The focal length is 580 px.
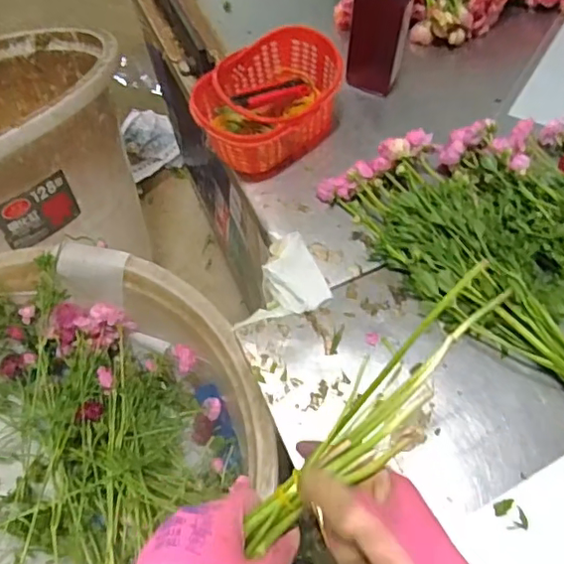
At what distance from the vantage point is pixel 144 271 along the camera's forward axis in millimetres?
953

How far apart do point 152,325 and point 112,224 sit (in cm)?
24.7

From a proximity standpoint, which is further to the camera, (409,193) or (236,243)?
(236,243)

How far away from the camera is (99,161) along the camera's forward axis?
1.107 meters

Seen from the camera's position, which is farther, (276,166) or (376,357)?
(276,166)

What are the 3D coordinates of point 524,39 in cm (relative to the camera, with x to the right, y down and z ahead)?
(37.3, -37.3, 89.2)

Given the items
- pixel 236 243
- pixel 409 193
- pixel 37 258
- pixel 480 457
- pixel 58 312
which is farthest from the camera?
pixel 236 243

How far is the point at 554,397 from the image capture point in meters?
0.630

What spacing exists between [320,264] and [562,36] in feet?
1.762

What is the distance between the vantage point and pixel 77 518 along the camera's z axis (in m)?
0.971

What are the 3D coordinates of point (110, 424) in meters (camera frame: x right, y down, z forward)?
(-0.305, 0.254, 1.034)

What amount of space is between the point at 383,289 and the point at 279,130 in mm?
236

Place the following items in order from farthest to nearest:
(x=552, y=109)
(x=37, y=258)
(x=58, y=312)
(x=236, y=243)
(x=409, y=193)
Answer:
(x=236, y=243) → (x=58, y=312) → (x=37, y=258) → (x=552, y=109) → (x=409, y=193)

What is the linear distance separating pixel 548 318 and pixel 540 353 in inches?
1.56

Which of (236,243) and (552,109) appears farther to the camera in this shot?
(236,243)

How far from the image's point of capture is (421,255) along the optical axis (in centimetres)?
66.7

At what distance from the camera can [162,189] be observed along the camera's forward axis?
1.728 meters

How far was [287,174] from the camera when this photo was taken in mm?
789

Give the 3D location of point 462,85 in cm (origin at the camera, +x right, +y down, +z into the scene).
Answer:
(26.7, -29.0, 85.9)

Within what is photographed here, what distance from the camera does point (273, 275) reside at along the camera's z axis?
0.711m

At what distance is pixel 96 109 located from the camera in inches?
42.26

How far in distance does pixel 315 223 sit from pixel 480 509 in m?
0.379

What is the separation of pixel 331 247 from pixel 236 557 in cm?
44.9
